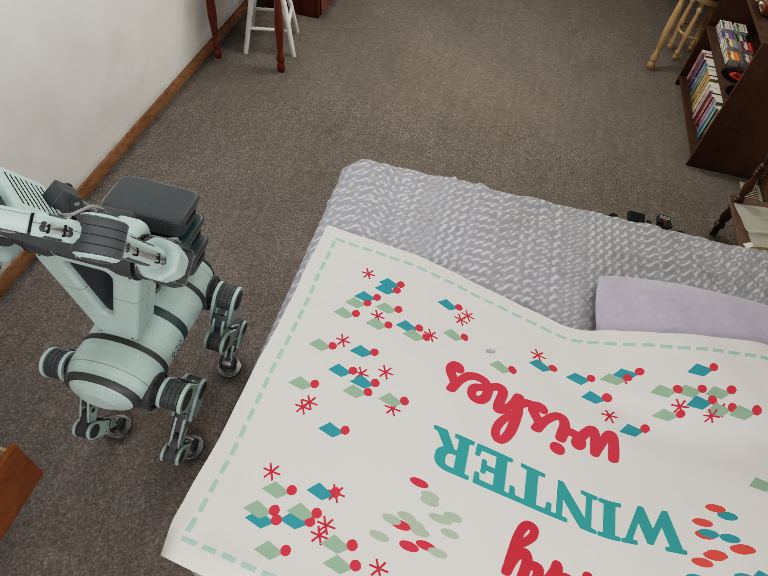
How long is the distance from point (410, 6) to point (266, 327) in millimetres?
3026

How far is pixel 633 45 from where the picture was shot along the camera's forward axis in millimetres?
4254

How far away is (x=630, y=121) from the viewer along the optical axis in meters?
3.64

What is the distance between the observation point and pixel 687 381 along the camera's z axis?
1561 mm

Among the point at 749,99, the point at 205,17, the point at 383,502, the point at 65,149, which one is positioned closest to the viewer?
the point at 383,502

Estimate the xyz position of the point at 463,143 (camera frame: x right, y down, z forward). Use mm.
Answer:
(460, -835, 3342)

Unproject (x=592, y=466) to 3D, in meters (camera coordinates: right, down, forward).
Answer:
(0.535, 0.458, 1.485)

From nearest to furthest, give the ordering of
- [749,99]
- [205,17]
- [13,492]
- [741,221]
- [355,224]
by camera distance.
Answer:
[13,492] < [355,224] < [741,221] < [749,99] < [205,17]

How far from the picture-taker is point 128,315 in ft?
5.10

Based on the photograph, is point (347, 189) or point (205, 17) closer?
point (347, 189)

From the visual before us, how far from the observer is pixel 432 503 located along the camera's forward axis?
4.558 ft

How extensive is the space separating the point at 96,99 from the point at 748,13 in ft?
12.32

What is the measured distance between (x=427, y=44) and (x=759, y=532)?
349.9 cm

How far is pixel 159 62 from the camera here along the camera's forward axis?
315.9 centimetres

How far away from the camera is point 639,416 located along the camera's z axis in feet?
5.14

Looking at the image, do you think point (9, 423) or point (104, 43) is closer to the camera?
point (9, 423)

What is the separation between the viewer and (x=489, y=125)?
11.399 ft

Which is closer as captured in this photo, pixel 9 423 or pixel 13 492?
pixel 13 492

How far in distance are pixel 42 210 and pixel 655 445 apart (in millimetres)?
1588

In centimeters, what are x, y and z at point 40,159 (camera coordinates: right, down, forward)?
(-145.8, -54.5, 245.4)

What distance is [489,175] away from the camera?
3.19 meters

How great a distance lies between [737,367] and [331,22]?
3.51 metres

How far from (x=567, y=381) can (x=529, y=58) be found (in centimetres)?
305.0
